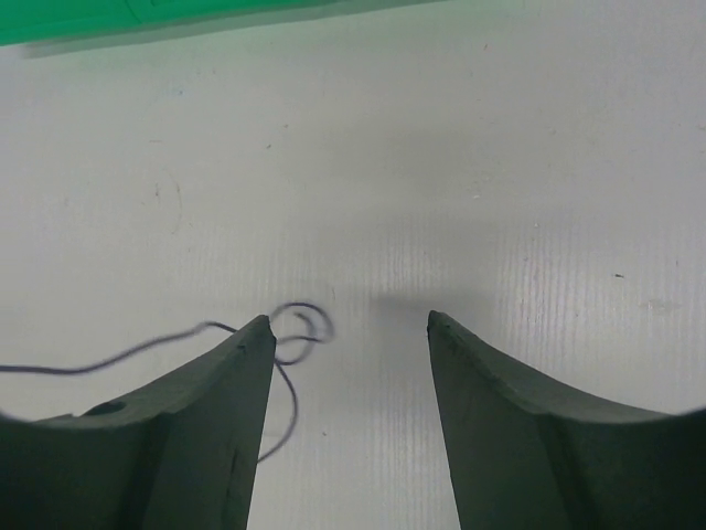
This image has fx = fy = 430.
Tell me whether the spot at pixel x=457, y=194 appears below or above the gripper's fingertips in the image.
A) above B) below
A
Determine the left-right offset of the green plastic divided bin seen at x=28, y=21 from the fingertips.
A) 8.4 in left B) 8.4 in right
A
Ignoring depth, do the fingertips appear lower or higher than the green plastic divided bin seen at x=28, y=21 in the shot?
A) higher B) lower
B
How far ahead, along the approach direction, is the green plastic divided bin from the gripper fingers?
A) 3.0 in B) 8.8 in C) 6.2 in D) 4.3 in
B
